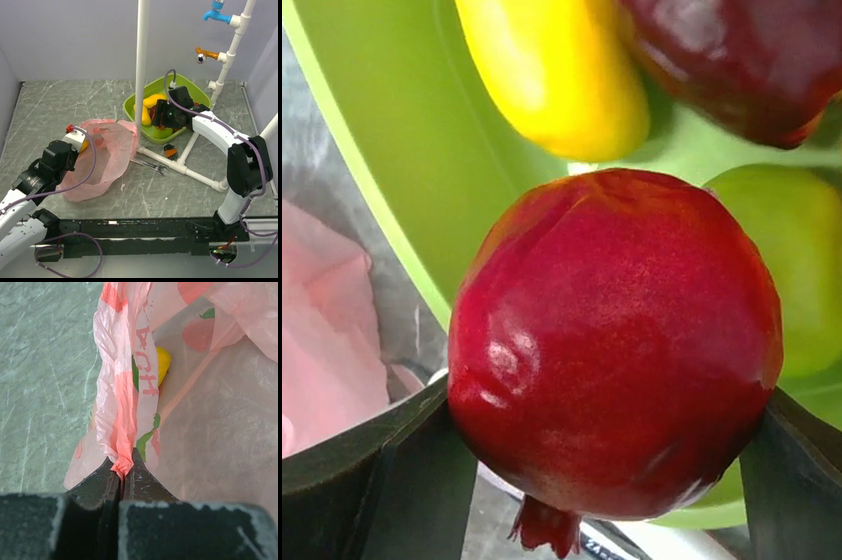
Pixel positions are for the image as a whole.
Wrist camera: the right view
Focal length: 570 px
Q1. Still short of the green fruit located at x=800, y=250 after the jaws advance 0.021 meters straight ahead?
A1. Yep.

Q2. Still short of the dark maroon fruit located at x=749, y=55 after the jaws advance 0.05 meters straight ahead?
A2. Yep.

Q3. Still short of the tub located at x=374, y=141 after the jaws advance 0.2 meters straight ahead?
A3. Nope.

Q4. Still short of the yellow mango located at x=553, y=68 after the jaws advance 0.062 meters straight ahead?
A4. Yep.

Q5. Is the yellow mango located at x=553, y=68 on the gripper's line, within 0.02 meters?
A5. Nope.

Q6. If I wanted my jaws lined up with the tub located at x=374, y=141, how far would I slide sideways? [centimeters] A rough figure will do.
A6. That's 9 centimeters left.

